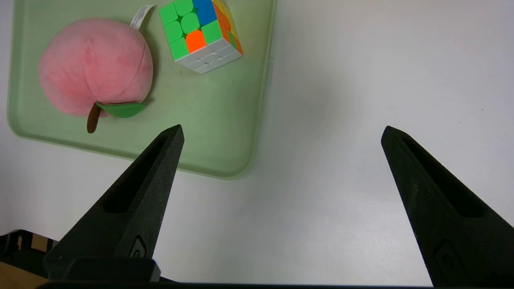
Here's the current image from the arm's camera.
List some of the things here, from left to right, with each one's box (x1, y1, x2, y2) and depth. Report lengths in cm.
green tray: [8, 0, 276, 179]; 30.1 cm
pink plush peach: [39, 18, 153, 132]; 25.0 cm
rubik's cube: [159, 0, 243, 74]; 24.2 cm

